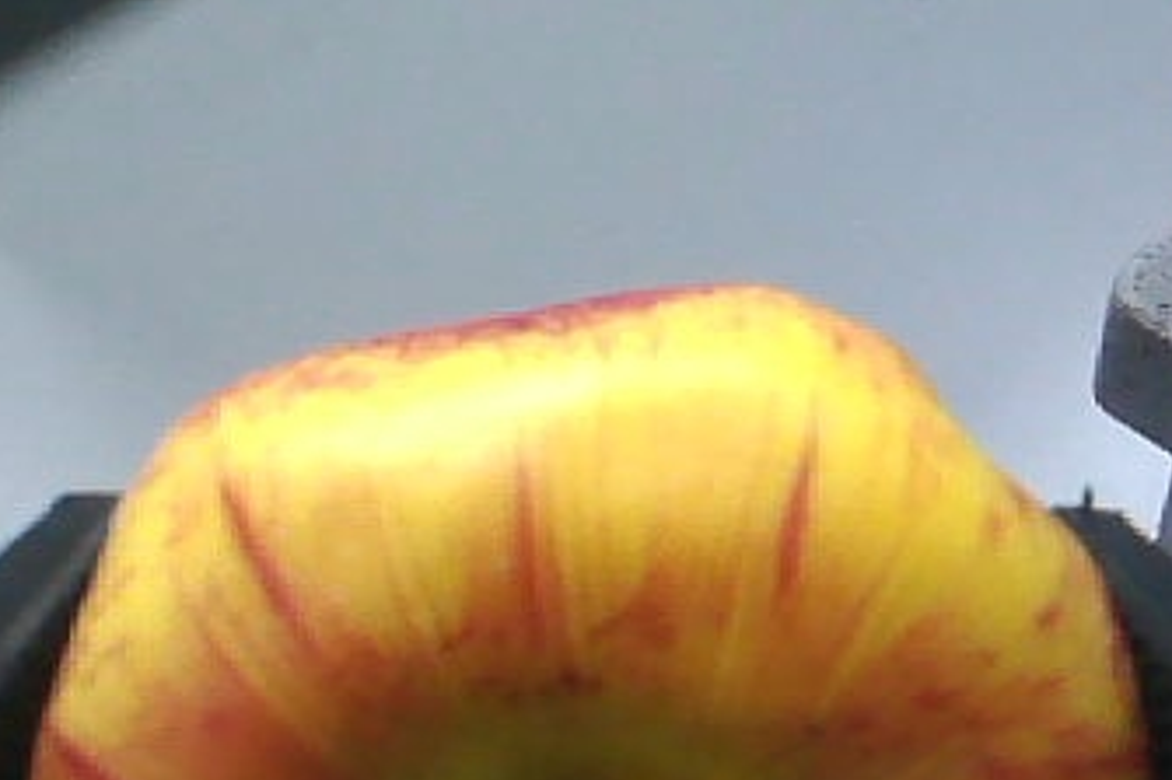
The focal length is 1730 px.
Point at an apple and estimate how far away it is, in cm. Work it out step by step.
Position in the image: (586, 704)
Opposite edges: (54, 687), (1135, 687)
Apparent size = 1135 - 54 = 1081 px
Real size: about 5.7 cm
Distance from the camera = focal length * real size / apparent size = 1730 * 5.7 / 1081 = 9.1 cm
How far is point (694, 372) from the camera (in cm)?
9.2
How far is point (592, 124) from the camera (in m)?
1.664
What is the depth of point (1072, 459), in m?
1.354
